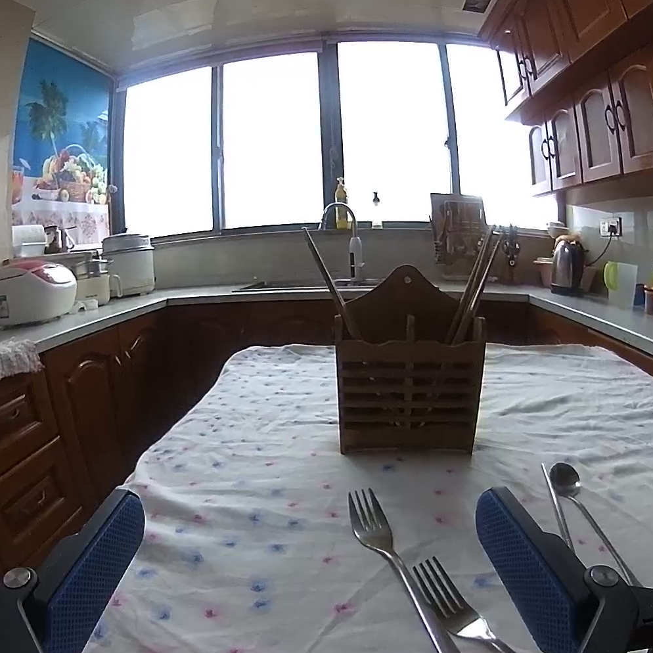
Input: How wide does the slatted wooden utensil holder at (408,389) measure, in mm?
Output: 141 mm
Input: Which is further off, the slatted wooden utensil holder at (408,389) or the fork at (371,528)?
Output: The slatted wooden utensil holder
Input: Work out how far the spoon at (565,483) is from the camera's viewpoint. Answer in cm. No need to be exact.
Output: 29 cm
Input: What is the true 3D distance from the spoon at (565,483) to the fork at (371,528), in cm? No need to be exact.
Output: 18 cm
